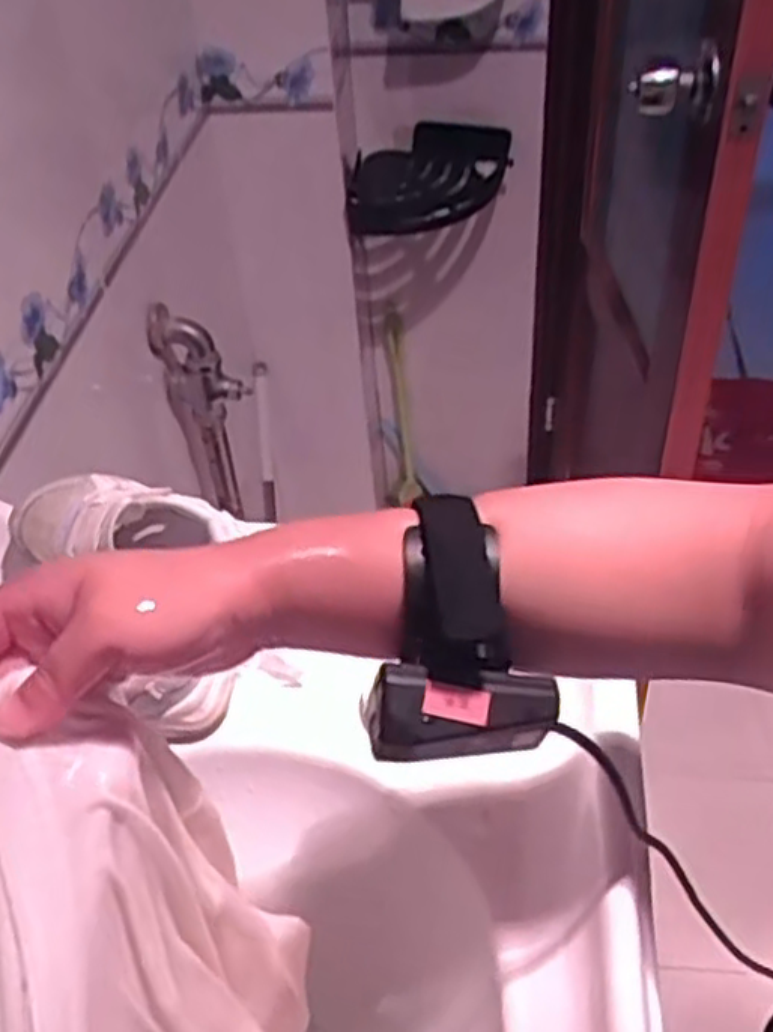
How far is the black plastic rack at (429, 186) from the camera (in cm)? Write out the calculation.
Opposite edges: (348, 179), (502, 179)
Real span ≈ 20.9 cm
Span in the image = 502 − 348 = 154 px
Focal length ≈ 980 px
Depth = focal length × real span / span in the image = 980 × 20.9 / 154 = 133.0 cm
